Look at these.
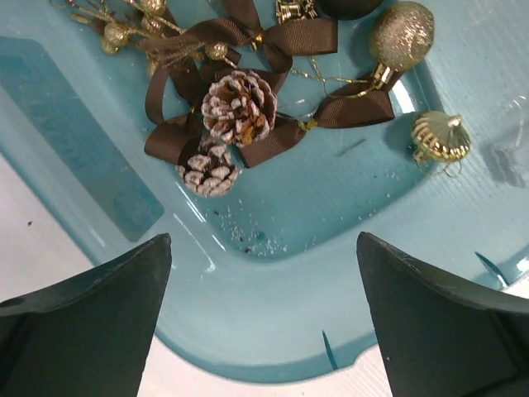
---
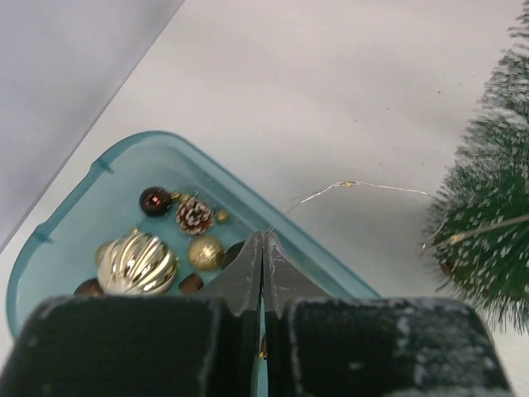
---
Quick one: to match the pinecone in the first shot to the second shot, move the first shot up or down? down
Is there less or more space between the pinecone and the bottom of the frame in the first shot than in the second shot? more
